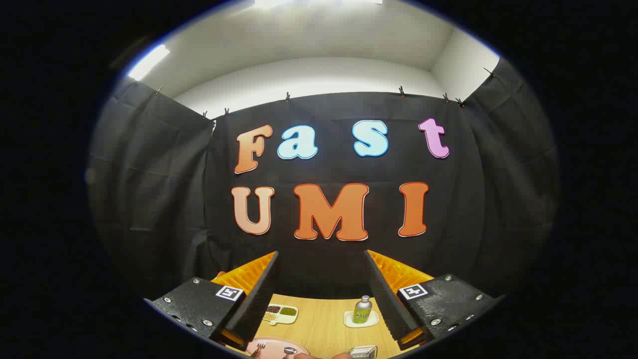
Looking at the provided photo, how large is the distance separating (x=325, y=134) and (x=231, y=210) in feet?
2.481

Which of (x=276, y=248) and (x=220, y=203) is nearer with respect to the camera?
(x=276, y=248)

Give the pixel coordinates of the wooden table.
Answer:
[324,324]

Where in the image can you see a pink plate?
(277, 344)

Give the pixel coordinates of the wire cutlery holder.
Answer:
[363, 352]

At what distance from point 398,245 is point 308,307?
55.7cm

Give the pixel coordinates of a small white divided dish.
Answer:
(279,313)

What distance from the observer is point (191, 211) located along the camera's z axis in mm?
797

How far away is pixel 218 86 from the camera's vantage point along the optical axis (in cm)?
114.8

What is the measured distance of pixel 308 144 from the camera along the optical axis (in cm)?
84.9

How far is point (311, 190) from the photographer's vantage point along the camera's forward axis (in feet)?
2.622

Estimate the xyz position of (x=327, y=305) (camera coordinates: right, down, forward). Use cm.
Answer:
(1.9, 66.2, 58.0)

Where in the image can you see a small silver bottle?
(362, 310)

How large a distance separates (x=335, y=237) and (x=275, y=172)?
499 millimetres

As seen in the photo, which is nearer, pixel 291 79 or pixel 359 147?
pixel 359 147

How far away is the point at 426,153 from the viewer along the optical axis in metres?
0.721

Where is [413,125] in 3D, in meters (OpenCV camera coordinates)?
(0.508, -0.390, 0.756)

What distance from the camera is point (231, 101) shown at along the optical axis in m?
1.065

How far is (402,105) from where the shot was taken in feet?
2.577

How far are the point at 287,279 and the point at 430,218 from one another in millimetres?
840

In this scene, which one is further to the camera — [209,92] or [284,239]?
[209,92]

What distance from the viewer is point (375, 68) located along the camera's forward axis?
926mm
